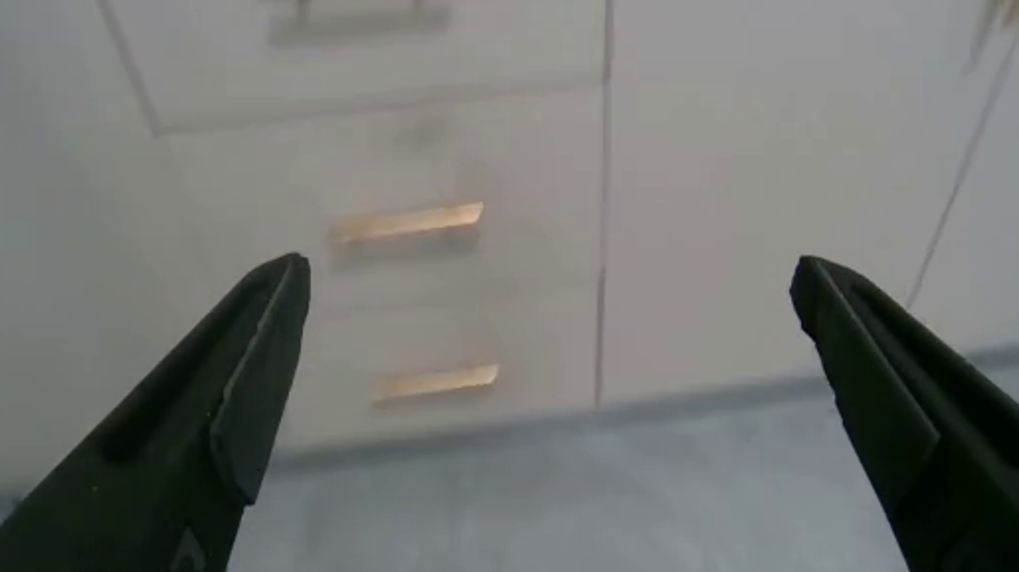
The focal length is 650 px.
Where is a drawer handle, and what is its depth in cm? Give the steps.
Location: (420, 384)
Opposite edges: (377, 391), (496, 373)
Size in pixels = sqrt((496 - 377)^2 + (391 - 373)^2) = 120 px
Actual size: about 15.6 cm
Distance from the camera = focal length * actual size / size in pixels = 650 * 15.6 / 120 = 84.5 cm
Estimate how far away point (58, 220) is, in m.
0.615
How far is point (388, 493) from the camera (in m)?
0.904
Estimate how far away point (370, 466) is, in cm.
93.7
